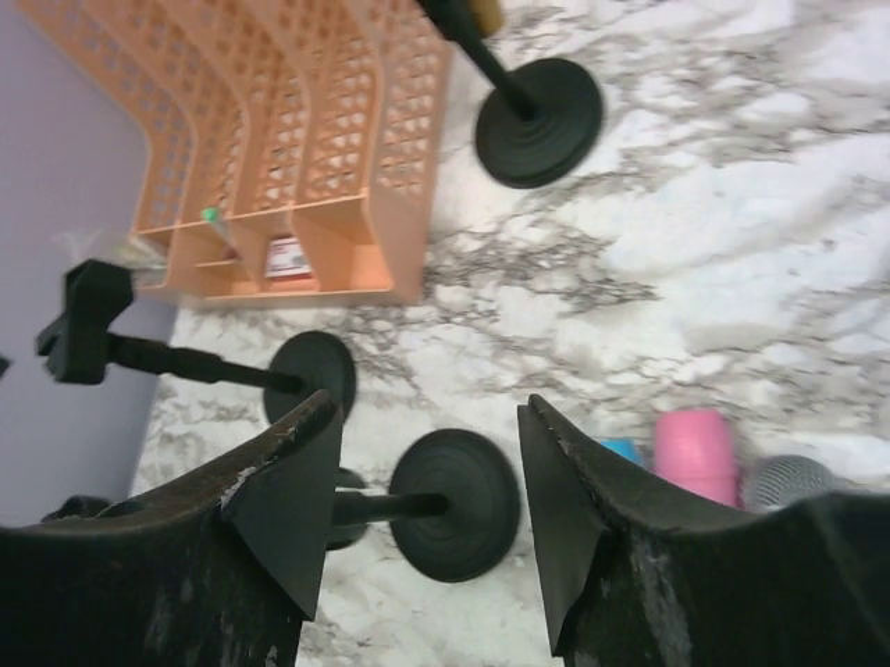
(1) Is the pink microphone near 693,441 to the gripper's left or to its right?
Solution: right
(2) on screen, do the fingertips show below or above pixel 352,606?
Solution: above
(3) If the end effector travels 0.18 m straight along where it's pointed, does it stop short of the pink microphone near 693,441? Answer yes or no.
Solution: no
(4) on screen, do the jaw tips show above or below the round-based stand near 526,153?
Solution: below
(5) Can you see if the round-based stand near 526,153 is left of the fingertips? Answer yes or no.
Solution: no
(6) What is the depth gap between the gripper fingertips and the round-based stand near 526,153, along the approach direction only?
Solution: 31.6 cm
